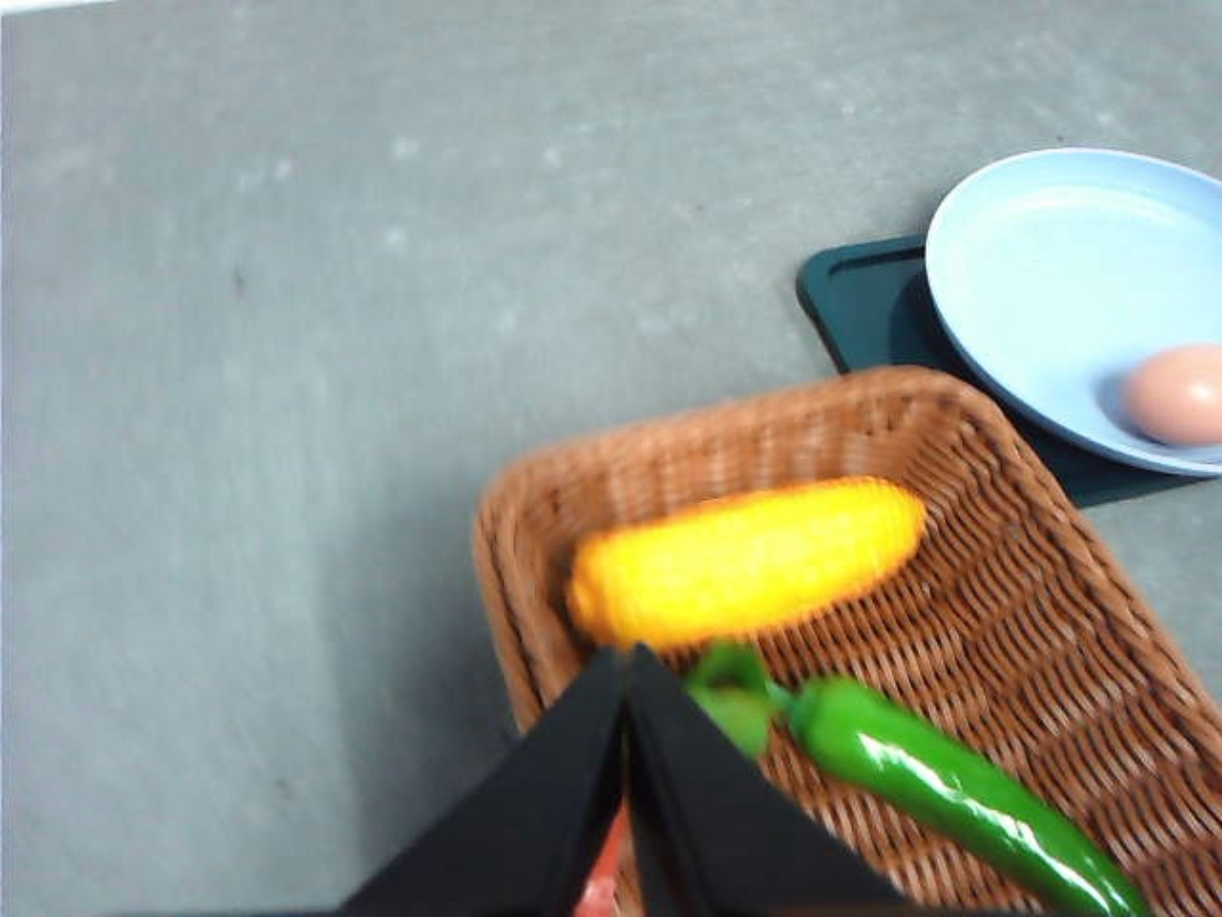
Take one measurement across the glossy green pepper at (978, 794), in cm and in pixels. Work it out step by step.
Actual span ≈ 2.5 cm
Opposite edges: (953, 838), (995, 767)
Span in pixels = √((995 − 953)² + (838 − 767)²) = 82 px
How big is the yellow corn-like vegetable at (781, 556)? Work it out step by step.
Actual span ≈ 13.0 cm
Opposite edges: (567, 597), (920, 531)
Span in pixels = √((920 − 567)² + (597 − 531)²) = 359 px
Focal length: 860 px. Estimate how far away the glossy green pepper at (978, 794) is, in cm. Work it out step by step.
Distance from the camera = focal length × actual span / span in pixels = 860 × 2.5 / 82 = 26.2 cm
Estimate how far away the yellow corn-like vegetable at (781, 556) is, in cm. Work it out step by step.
Distance from the camera = focal length × actual span / span in pixels = 860 × 13.0 / 359 = 31.1 cm
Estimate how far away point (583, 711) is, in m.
0.103
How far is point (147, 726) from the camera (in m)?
0.306
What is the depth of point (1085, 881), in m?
0.255
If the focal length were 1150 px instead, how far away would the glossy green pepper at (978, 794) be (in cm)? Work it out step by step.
Distance from the camera = focal length × actual span / span in pixels = 1150 × 2.5 / 82 = 35.1 cm
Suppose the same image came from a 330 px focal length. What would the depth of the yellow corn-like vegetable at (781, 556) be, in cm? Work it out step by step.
Distance from the camera = focal length × actual span / span in pixels = 330 × 13.0 / 359 = 11.9 cm
